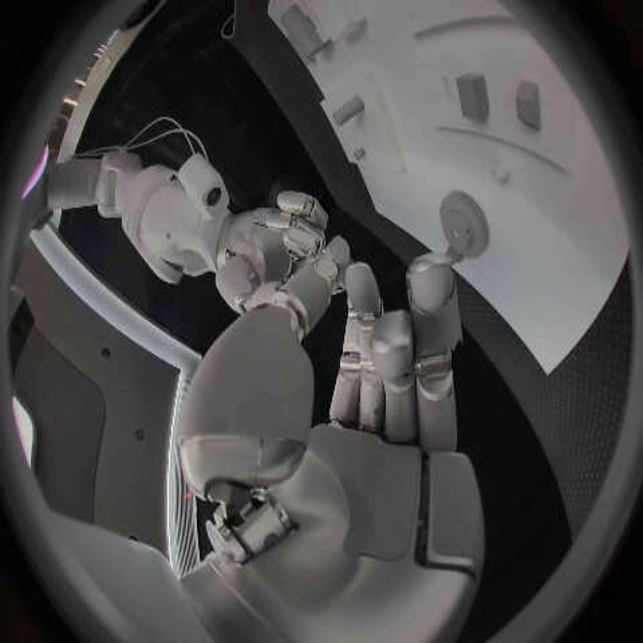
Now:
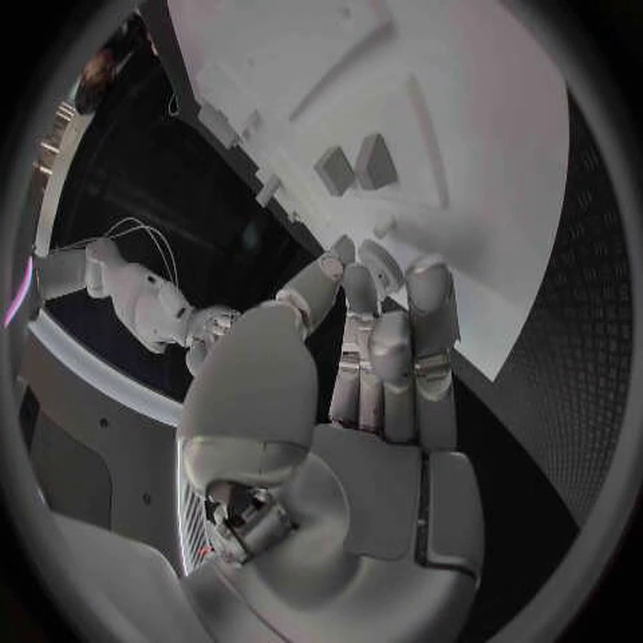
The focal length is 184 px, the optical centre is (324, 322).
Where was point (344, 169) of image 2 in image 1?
[484, 99]
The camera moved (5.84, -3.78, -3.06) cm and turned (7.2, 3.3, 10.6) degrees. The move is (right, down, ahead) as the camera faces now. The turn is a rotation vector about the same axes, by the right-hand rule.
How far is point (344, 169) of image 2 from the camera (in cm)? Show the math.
Match in image 1: (484, 99)
Lens distortion: too large to triangulate
Depth ≈ 9.9 cm
